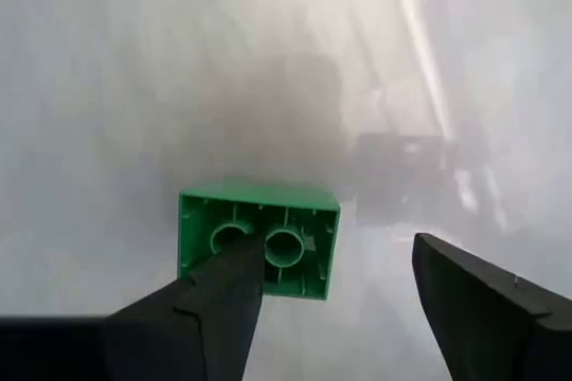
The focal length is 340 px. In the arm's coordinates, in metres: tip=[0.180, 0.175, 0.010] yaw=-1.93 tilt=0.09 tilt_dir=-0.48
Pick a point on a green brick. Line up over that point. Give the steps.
Green brick: pixel (284, 248)
Where the gripper would land: (336, 230)
Error right in the image ≈ -0.018 m
Error up in the image ≈ 0.002 m
Image right, in the arm's axes = (cos(yaw), sin(yaw)) = (cos(-1.93), sin(-1.93)) = (-0.352, -0.936)
Image up, in the arm's axes = (-sin(yaw), cos(yaw)) = (0.936, -0.352)
Move = error right × image right + error up × image up = -0.018 × (-0.352, -0.936) + 0.002 × (0.936, -0.352) = (0.008, 0.016) m
Goal = tip + move = (0.180, 0.175) + (0.008, 0.016) = (0.188, 0.191) m
Length of the move = √(0.008² + 0.016²) = 0.018 m
Already lined up (within 0.02 m)? 0.018 < 0.02, so yes
